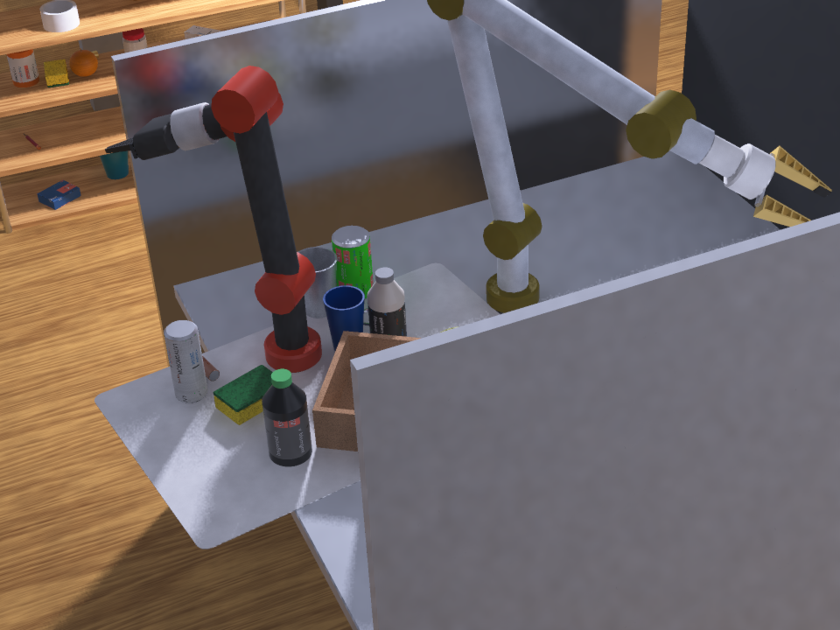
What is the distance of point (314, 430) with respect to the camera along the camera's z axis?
2.25 metres

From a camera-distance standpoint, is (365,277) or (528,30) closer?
(528,30)

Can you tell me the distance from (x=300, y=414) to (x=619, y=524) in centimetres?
53.9

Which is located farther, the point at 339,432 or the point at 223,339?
the point at 223,339

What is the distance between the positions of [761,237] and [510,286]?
81.2 cm

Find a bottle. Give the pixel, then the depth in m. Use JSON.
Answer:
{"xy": [387, 305], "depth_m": 2.391}

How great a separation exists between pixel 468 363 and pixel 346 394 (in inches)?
29.88

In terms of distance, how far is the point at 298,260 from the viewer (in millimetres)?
2357

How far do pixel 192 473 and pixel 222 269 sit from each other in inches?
26.69

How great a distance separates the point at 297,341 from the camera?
2404 mm

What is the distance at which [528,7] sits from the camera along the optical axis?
278.6 cm

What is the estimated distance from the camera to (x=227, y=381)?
7.901 ft

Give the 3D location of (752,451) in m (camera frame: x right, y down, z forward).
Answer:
(0.436, 0.179, 1.928)

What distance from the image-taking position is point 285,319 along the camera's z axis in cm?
237.4

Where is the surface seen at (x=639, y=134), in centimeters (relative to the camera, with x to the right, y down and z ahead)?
(30.3, -25.0, 202.9)

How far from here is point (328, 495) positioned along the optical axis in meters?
2.19

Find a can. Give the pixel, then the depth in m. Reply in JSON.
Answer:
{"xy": [353, 257], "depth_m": 2.511}

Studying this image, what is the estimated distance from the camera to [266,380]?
7.725 feet

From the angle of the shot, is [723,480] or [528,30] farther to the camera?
[528,30]
